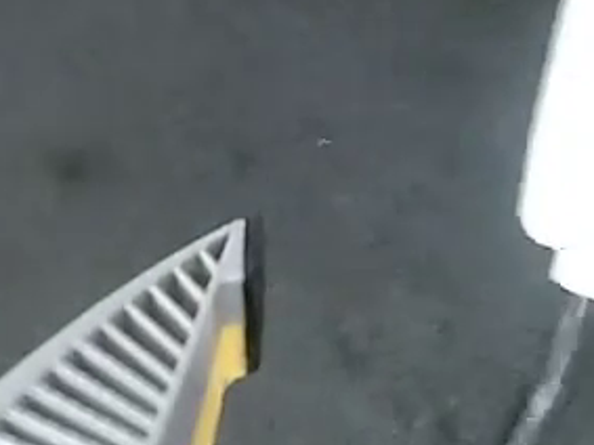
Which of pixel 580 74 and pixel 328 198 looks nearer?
pixel 580 74

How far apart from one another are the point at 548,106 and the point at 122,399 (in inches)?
4.09

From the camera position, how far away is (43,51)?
222 millimetres

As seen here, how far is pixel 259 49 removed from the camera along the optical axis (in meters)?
0.205

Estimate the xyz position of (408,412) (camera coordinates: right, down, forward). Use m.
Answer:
(0.024, 0.040, 0.211)

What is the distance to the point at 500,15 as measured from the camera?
0.187 metres

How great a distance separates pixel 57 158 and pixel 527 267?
0.111 meters

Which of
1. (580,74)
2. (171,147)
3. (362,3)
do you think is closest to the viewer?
(580,74)

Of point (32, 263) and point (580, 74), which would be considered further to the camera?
point (32, 263)

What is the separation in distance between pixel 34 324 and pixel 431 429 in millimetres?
99

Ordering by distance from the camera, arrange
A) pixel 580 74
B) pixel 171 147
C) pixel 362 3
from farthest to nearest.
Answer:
pixel 171 147
pixel 362 3
pixel 580 74

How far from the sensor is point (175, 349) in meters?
0.108

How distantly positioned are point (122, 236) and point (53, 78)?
40mm

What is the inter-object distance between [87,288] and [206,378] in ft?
0.420

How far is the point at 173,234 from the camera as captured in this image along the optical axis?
0.724ft

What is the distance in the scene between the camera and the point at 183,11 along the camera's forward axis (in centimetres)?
20.9

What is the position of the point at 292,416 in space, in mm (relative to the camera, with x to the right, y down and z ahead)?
(-1, 43, 220)

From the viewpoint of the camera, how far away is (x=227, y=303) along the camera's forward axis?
0.116m

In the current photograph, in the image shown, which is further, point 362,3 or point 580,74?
point 362,3

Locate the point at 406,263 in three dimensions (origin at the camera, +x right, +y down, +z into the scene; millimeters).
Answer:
(23, 9, 204)

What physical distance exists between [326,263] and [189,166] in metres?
0.038

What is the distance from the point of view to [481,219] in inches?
7.74

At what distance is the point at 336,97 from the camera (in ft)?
0.661
